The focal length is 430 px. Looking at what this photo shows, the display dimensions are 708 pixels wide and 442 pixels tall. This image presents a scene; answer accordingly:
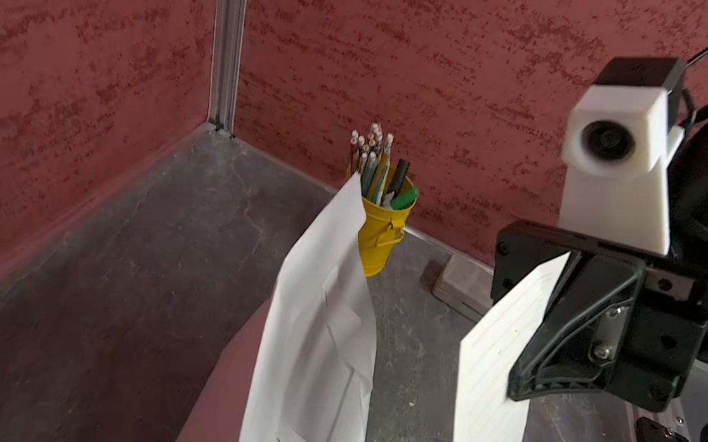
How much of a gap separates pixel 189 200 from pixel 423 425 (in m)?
0.402

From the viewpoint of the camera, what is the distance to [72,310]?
16.52 inches

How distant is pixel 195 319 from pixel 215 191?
8.28 inches

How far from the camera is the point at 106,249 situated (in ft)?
1.587

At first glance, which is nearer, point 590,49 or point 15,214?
point 15,214

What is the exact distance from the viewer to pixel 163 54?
57.8 centimetres

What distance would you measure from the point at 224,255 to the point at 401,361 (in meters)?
0.250

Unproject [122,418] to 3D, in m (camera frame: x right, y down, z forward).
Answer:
(-0.208, 0.166, 0.363)

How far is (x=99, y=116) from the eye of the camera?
50.2cm

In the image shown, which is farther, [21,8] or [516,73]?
[516,73]

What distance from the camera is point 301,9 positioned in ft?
2.154

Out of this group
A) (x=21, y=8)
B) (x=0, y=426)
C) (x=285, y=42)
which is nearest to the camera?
(x=0, y=426)

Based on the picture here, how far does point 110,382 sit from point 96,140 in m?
0.276

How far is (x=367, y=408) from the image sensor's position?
0.330 m

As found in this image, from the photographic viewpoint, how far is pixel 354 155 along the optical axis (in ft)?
1.565

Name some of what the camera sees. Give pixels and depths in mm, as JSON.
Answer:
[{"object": "white receipt", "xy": [488, 411], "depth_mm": 164}]

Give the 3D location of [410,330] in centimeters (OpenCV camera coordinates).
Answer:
(7.1, 13.3, 54.4)

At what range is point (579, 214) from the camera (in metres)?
0.232
